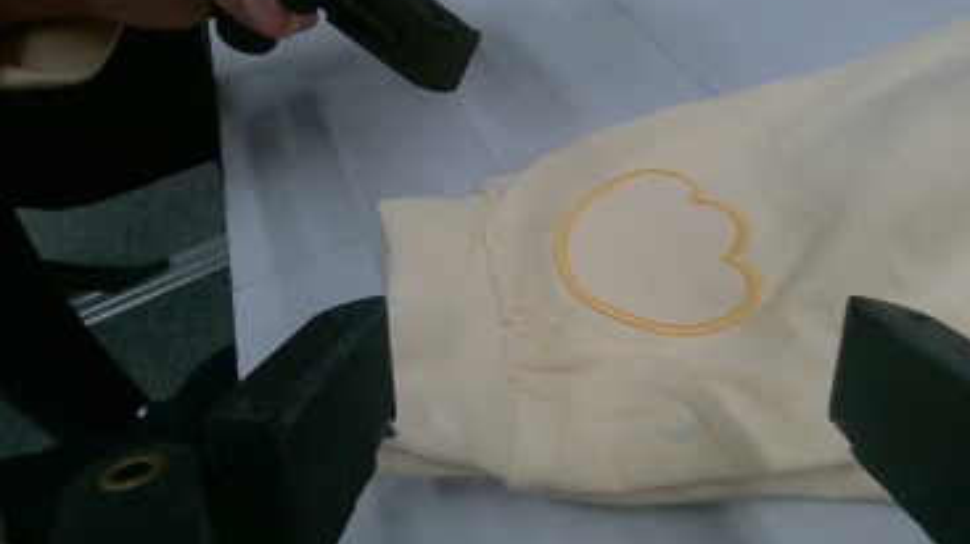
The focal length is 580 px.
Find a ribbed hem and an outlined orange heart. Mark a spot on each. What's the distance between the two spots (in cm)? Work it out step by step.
Ribbed hem: pixel (453, 423), depth ≈ 13.6 cm
Outlined orange heart: pixel (722, 323), depth ≈ 15.5 cm
Offset in the image plane ≈ 7.3 cm
Depth offset = 15.5 - 13.6 = 1.9 cm
Total distance = √(offset in the image plane² + depth offset²) = √(7.3² + 1.9²) = 7.5 cm
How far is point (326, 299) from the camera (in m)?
0.201
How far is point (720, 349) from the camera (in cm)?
15.0
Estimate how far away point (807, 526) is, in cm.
13.6
